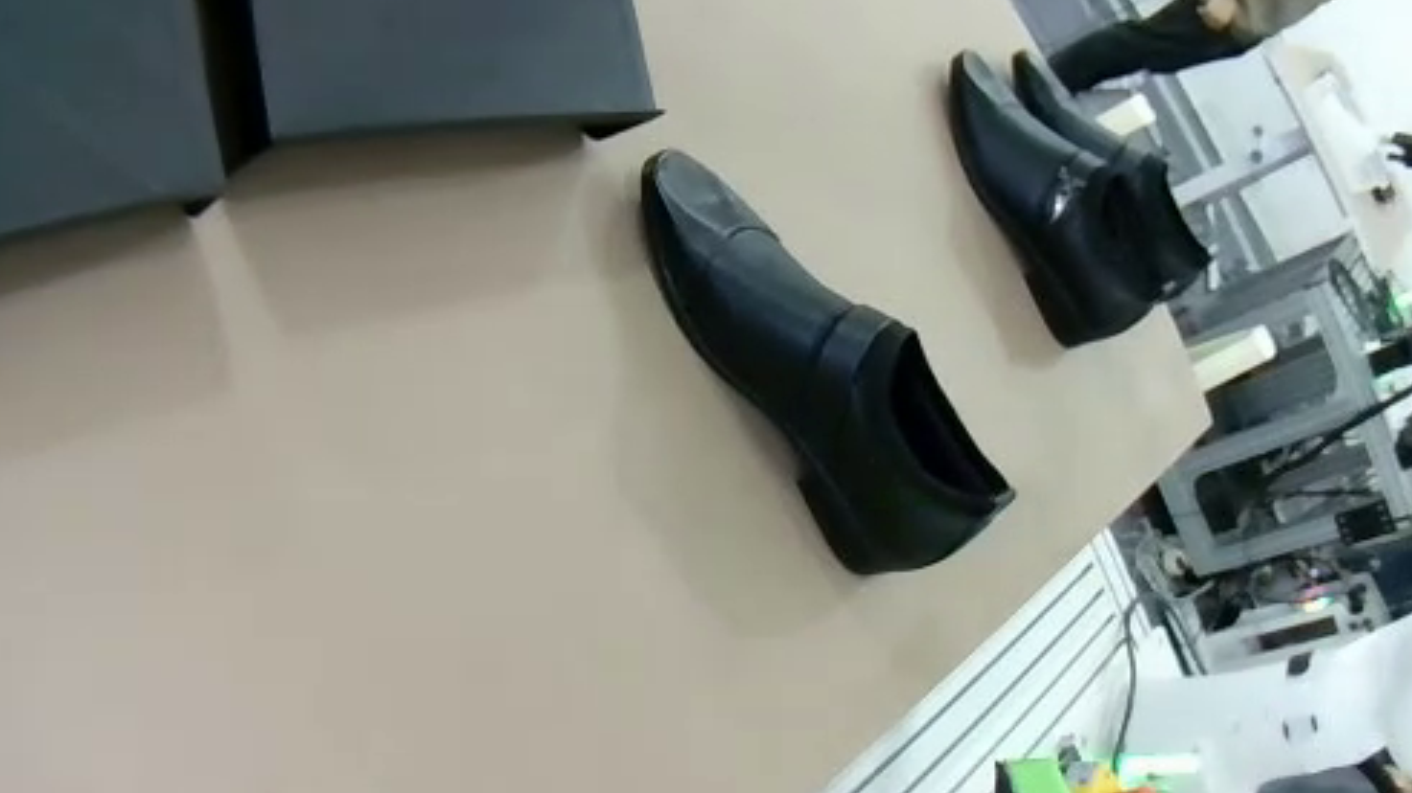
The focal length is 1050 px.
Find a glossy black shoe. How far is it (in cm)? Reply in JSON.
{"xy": [898, 484], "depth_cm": 53.4}
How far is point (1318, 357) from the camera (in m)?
2.22
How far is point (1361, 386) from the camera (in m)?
2.02
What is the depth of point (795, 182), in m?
0.67
